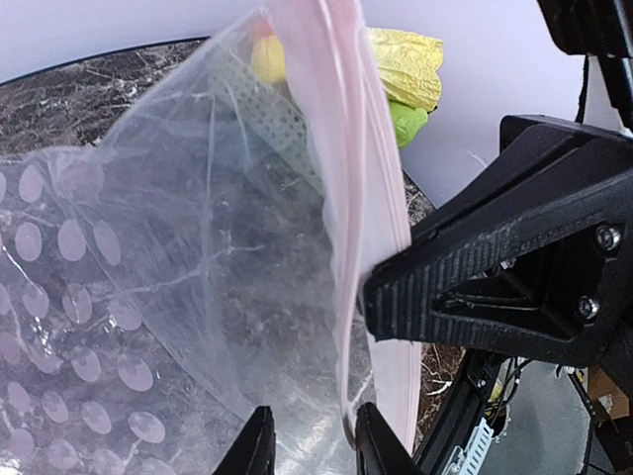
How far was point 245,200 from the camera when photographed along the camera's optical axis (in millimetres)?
407

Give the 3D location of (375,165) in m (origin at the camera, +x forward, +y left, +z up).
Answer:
(0.071, -0.015, 0.016)

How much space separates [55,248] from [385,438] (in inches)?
12.96

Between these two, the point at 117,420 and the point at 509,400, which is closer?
the point at 117,420

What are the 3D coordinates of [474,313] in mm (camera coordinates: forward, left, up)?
(78, -42, -19)

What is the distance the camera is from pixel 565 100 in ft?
1.410

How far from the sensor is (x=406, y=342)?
0.090 m

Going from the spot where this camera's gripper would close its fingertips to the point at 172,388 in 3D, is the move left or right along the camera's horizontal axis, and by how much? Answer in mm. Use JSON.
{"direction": "left", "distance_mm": 123}

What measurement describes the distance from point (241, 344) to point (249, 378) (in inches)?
1.35

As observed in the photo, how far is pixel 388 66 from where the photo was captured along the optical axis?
37.5 cm

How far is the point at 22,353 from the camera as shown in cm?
20.7

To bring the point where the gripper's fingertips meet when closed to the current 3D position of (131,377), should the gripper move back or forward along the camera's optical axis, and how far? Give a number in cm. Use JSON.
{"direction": "forward", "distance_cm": 15.9}

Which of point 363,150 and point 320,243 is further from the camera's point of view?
point 320,243

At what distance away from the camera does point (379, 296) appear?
0.073m

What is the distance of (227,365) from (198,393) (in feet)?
0.132

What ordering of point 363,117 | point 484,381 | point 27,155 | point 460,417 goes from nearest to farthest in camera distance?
point 363,117, point 27,155, point 460,417, point 484,381

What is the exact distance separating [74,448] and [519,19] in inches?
31.71

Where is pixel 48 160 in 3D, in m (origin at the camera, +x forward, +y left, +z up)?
(0.297, 0.290, 0.087)

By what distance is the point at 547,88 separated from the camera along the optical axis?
442 mm

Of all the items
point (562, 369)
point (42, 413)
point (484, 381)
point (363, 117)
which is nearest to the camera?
point (363, 117)

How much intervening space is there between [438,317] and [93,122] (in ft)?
1.434

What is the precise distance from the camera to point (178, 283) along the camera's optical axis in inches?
12.48

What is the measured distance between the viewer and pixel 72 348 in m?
0.235

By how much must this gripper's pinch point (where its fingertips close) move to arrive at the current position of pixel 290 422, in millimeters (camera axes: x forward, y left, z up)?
(208, 20, -125)

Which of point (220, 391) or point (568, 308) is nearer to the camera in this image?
point (568, 308)

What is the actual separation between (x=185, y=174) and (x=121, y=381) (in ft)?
0.791

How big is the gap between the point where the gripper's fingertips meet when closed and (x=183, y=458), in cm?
22.7
